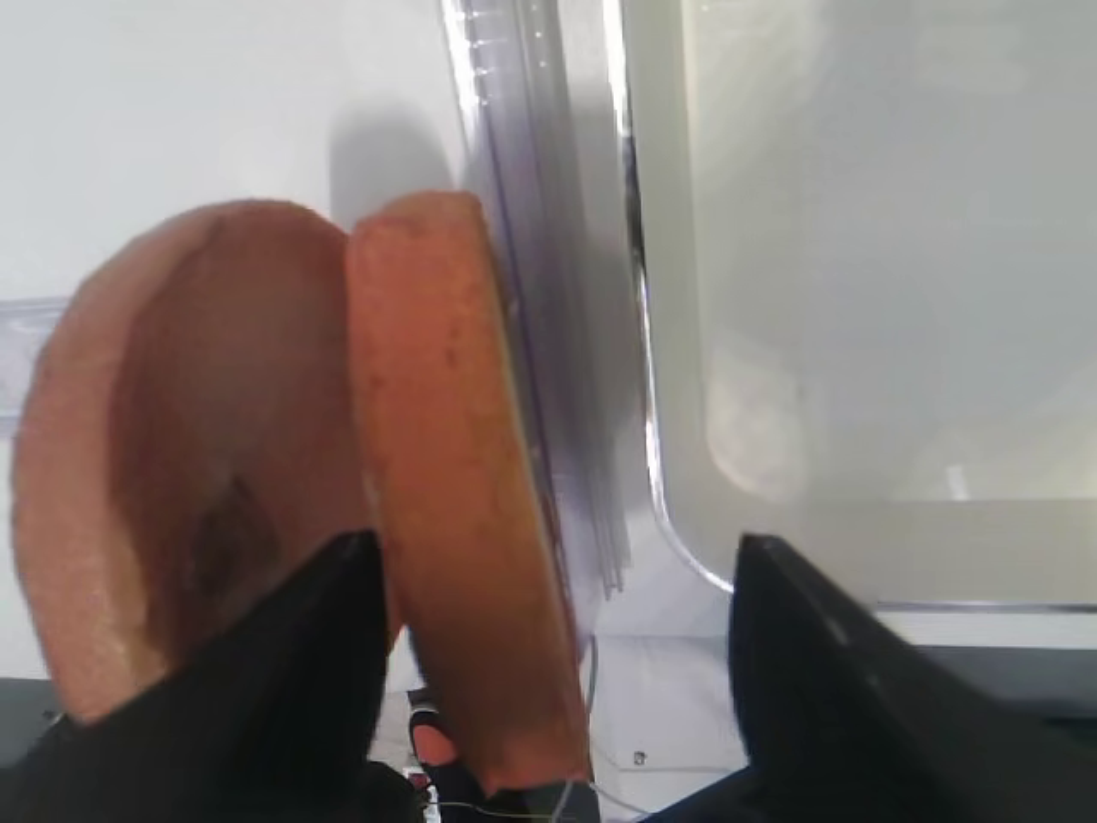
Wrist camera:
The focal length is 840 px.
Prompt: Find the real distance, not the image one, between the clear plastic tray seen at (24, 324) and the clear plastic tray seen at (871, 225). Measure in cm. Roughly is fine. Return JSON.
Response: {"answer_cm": 20}

